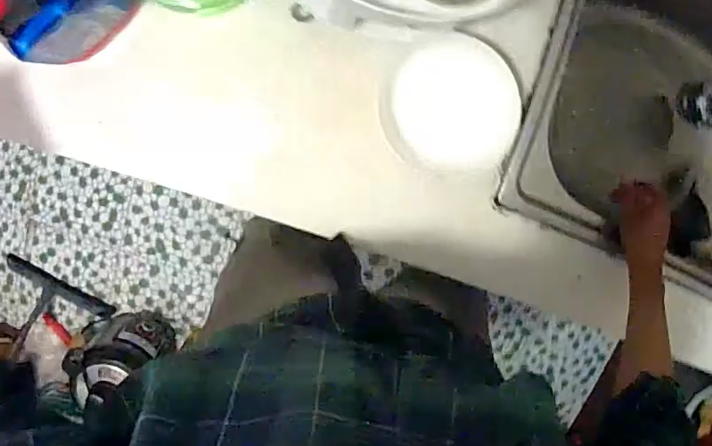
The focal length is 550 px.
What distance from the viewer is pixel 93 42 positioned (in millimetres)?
490

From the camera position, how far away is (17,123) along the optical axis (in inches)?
21.85

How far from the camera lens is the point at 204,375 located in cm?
32.8

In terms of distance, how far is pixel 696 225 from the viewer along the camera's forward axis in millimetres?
767

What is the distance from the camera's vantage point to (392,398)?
31.4 centimetres

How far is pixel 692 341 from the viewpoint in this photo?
667 millimetres

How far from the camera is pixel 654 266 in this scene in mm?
557

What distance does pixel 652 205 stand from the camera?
22.35 inches
